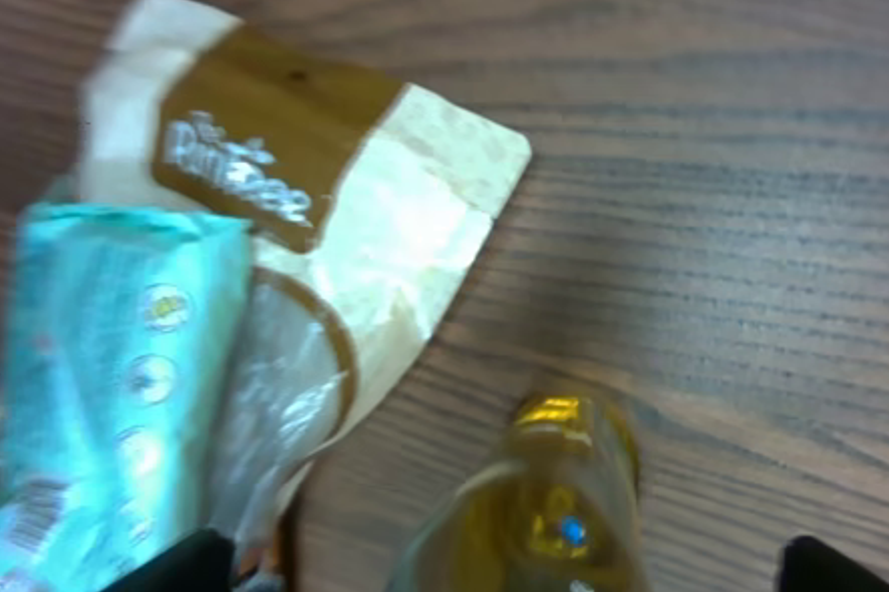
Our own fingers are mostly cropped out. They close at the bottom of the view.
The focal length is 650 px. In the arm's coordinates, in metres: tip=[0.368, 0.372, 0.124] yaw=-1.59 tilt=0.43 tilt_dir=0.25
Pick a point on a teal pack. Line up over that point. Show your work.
Teal pack: at (131, 273)
Spot straight below the gripper: (570, 427)
Error right in the picture ~ -0.114 m
Error up in the picture ~ 0.048 m
Picture right, in the arm's axes = (cos(yaw), sin(yaw)) = (cos(-1.59), sin(-1.59)) = (-0.019, -1.000)
Picture up, in the arm's axes = (-sin(yaw), cos(yaw)) = (1.000, -0.019)
Move = error right * picture right + error up * picture up = -0.114 * (-0.019, -1.000) + 0.048 * (1.000, -0.019) = (0.050, 0.113) m
Target = tip + move = (0.368, 0.372) + (0.050, 0.113) = (0.418, 0.485) m
Length of the move = sqrt(0.050**2 + 0.113**2) = 0.124 m
Already lined up (within 0.02 m)? 0.124 >= 0.02, so no
